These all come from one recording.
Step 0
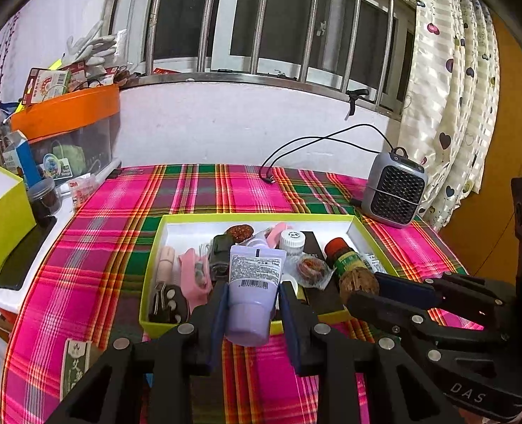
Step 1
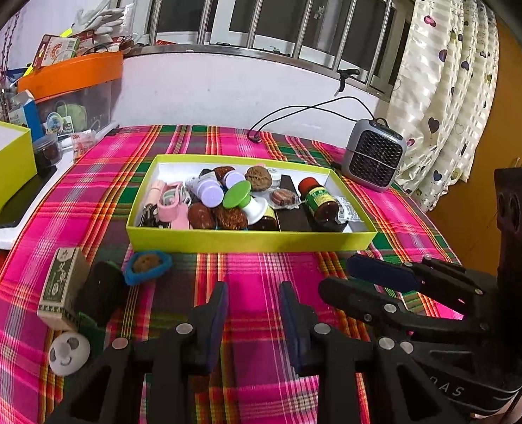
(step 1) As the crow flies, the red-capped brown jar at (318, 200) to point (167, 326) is 19.7 cm.
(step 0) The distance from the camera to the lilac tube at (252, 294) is 10.5 cm.
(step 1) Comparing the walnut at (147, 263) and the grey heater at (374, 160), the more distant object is the grey heater.
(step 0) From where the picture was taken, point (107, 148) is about 44.7 cm away.
